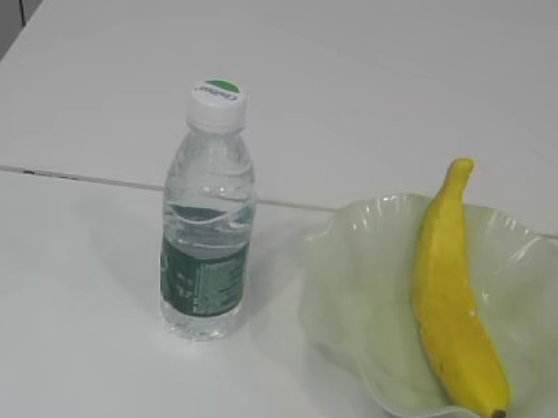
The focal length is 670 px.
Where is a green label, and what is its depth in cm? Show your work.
Location: (203, 288)
Edge pixels: (161, 277), (243, 283)
Size in pixels = √((243 − 161)² + (283 − 277)²) = 82 px
Real size ≈ 5.4 cm
Distance from the camera = focal length × real size ÷ size in pixels = 670 × 5.4 ÷ 82 = 44.1 cm
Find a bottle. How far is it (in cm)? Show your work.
Location: (209, 206)
Edge pixels: (163, 207), (253, 211)
Size in pixels = √((253 − 163)² + (211 − 207)²) = 90 px
Real size ≈ 5.4 cm
Distance from the camera = focal length × real size ÷ size in pixels = 670 × 5.4 ÷ 90 = 40.2 cm
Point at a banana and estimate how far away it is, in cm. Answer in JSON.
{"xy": [461, 355], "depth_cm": 43.0}
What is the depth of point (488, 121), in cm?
72.4
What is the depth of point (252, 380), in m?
0.45
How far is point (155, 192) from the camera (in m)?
0.59
